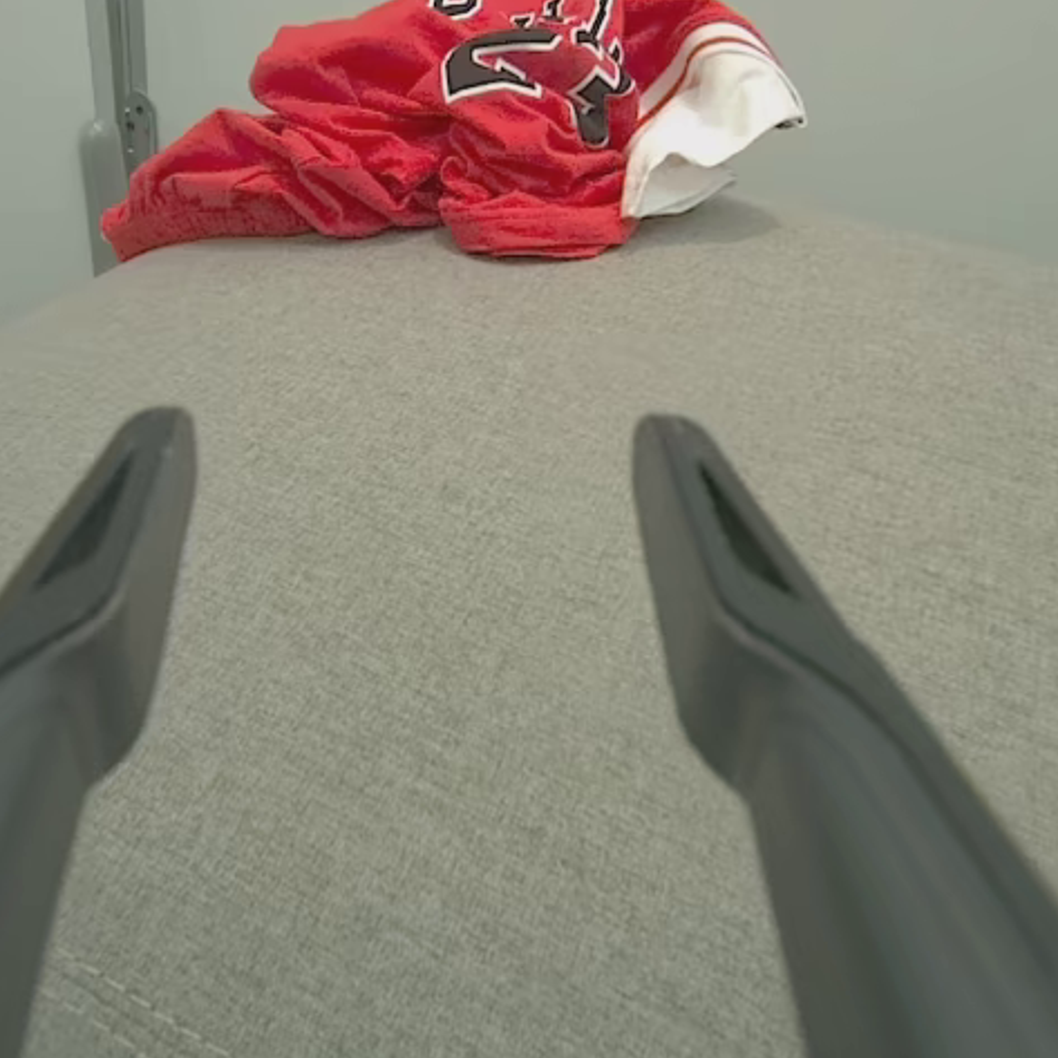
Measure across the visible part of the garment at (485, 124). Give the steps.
Physical size ≈ 29.3 cm
Edges: (138, 170), (790, 84)
Size in the image = √((790 - 138)² + (170 - 84)²) = 658 px
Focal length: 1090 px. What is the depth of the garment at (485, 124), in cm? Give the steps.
Depth = focal length · physical size / size in the image = 1090 · 29.3 / 658 = 48.5 cm
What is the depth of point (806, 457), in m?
0.340
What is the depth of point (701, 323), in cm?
41.4
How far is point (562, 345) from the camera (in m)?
0.396
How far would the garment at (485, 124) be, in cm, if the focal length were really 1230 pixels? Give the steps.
Depth = focal length · physical size / size in the image = 1230 · 29.3 / 658 = 54.8 cm
